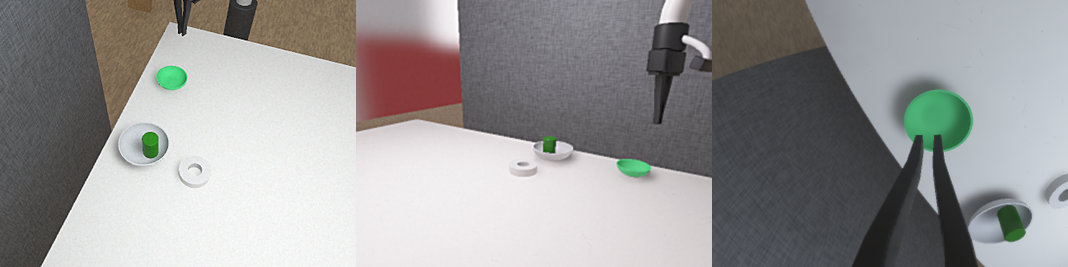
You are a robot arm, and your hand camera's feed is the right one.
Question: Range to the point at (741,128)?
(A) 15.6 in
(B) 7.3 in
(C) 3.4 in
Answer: (A) 15.6 in

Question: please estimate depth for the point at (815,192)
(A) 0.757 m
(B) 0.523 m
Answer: (B) 0.523 m

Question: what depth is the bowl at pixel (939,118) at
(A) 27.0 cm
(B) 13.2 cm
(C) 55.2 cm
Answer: (A) 27.0 cm

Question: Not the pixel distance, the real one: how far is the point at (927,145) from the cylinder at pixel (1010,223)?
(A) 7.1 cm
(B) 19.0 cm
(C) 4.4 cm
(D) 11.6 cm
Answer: (B) 19.0 cm

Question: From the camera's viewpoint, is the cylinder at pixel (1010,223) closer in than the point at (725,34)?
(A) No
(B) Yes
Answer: (B) Yes

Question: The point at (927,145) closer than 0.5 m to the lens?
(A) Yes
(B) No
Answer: (A) Yes

